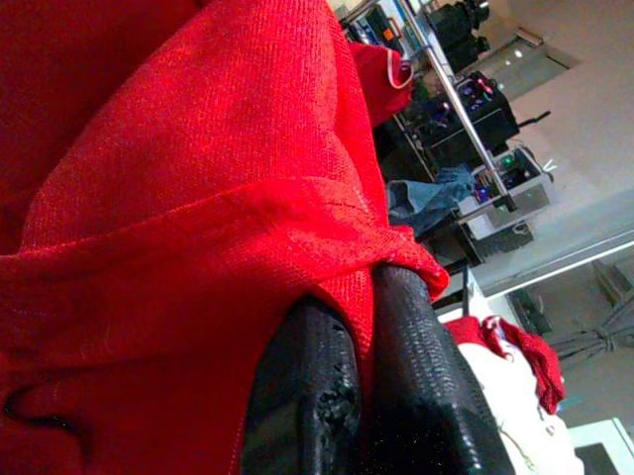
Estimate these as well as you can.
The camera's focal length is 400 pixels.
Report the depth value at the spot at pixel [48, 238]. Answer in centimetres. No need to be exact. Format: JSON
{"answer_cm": 10}
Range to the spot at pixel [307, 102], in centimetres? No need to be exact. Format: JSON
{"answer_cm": 10}
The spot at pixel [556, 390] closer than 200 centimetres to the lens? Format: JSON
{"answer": true}
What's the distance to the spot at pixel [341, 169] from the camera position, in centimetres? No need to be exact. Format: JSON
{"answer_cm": 9}
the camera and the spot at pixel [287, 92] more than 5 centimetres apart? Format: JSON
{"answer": true}
